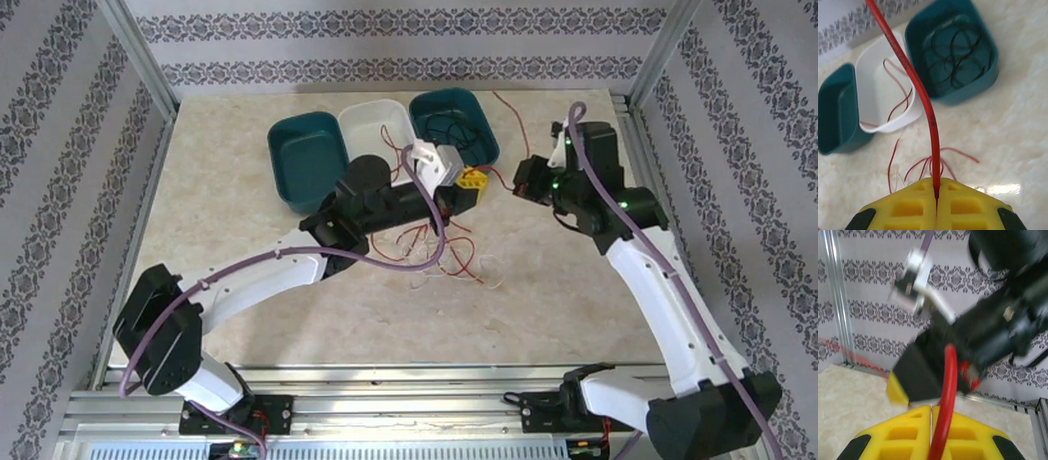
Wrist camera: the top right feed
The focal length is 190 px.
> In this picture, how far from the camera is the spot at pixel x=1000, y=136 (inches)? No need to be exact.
13 inches
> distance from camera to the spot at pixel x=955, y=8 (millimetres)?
440 millimetres
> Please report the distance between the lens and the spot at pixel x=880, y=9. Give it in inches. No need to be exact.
21 inches
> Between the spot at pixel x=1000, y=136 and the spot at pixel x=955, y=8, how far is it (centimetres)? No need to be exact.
31 centimetres
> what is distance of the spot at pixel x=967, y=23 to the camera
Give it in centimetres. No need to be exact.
44 centimetres
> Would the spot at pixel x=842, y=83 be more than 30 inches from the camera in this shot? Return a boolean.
false
